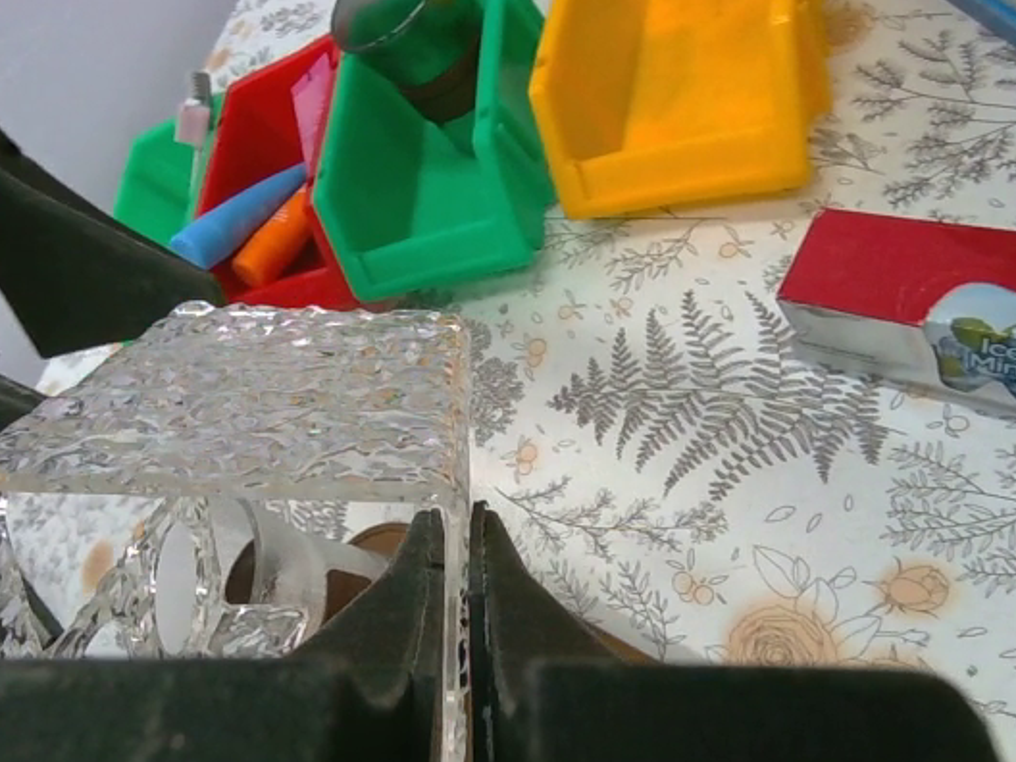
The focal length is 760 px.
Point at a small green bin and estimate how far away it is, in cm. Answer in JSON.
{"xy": [431, 189], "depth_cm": 49.7}
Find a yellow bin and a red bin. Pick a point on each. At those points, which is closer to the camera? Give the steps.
Yellow bin: pixel (680, 74), depth: about 41.2 cm
Red bin: pixel (245, 152), depth: about 54.1 cm
Comparison: 41.2 < 54.1
Closer: yellow bin
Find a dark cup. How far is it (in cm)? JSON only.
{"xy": [410, 25], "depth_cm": 38.8}
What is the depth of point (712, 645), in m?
0.308
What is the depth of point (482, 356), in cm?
42.9
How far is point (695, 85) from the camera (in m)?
0.403
